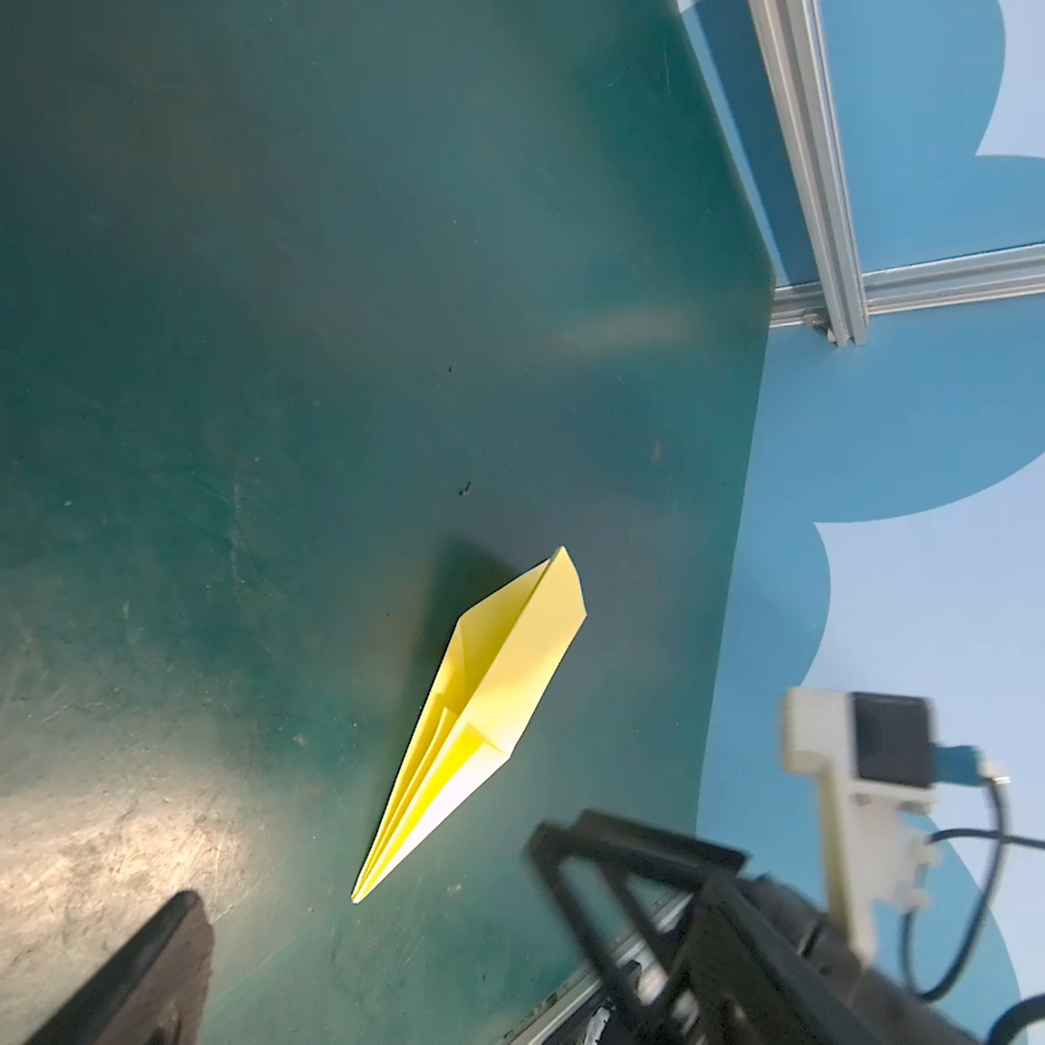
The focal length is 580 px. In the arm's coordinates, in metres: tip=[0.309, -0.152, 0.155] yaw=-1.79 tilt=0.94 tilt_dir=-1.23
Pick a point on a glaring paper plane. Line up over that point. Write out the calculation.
Glaring paper plane: at (511, 637)
Where the gripper would land: (99, 709)
Offset right in the picture ≈ 0.187 m
Offset up in the picture ≈ 0.001 m
Picture right, in the arm's axes = (cos(yaw), sin(yaw)) = (cos(-1.79), sin(-1.79)) = (-0.217, -0.976)
Picture up, in the arm's axes = (-sin(yaw), cos(yaw)) = (0.976, -0.217)
Move = offset right × picture right + offset up × picture up = 0.187 × (-0.217, -0.976) + 0.001 × (0.976, -0.217) = (-0.040, -0.183) m
Goal = tip + move = (0.309, -0.152) + (-0.040, -0.183) = (0.269, -0.335) m
Distance to move = √((-0.040)² + (-0.183)²) = 0.187 m
Lined up before moving (within 0.02 m)? 0.187 ≥ 0.02, so no
